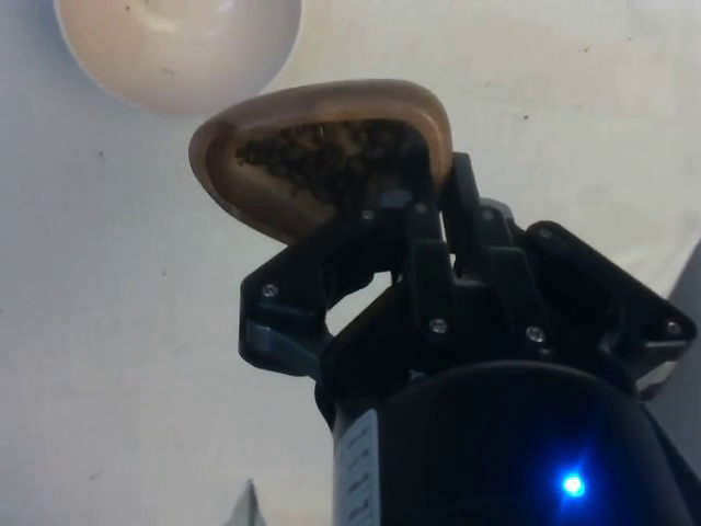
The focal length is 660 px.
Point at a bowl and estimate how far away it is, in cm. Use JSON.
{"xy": [179, 49], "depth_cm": 38.7}
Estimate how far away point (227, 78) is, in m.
0.384
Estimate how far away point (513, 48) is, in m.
0.460
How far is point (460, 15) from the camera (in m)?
0.434
